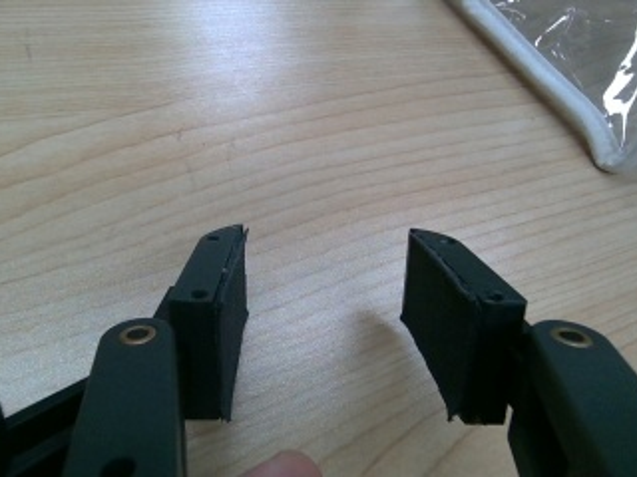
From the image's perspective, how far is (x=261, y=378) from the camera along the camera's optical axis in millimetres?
101

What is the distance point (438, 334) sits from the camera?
82mm

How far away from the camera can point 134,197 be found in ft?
0.394

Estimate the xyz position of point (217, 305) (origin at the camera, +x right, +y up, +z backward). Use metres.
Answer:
(-0.016, -0.011, -0.068)

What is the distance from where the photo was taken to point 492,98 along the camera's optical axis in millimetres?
177

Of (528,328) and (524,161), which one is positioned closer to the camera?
(528,328)

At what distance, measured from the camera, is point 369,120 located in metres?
0.157

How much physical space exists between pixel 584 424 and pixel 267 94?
13.5 centimetres

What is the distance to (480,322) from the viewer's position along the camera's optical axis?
0.069m

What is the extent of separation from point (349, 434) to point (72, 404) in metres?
0.060

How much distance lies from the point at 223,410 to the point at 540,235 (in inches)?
4.53

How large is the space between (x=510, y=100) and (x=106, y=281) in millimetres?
164

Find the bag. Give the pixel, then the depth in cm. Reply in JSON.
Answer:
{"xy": [608, 90], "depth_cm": 19.2}

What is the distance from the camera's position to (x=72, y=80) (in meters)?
0.140

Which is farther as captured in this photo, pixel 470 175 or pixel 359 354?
pixel 470 175

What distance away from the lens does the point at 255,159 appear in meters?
0.137

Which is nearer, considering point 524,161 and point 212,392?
point 212,392

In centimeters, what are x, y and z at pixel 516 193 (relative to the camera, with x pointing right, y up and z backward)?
(6.6, 1.5, -15.0)
